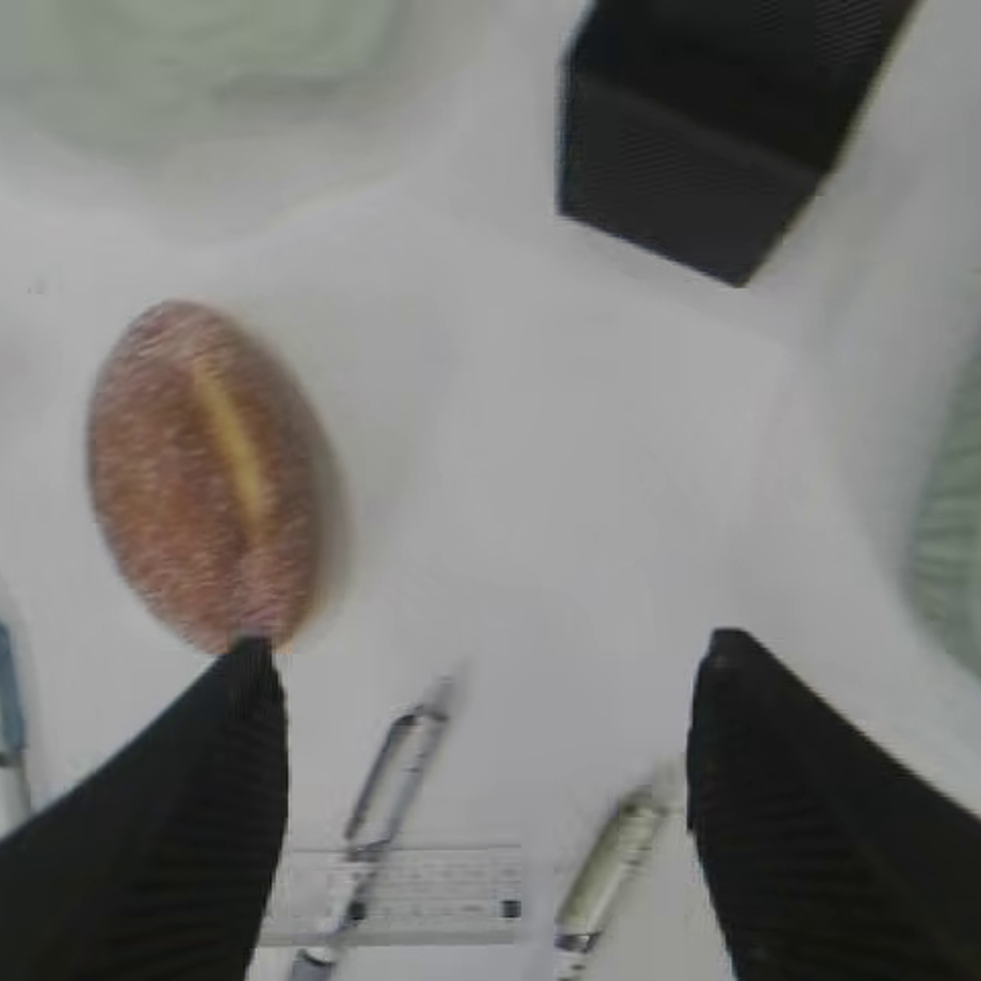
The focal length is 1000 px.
With col = int(2 * x / width), which index would the pen holder at [708, 111] get, column 0 or column 1?
column 1
If you pull the pen holder at [708, 111] toward the centre of the photo, on which side of it are you, right or left?
left
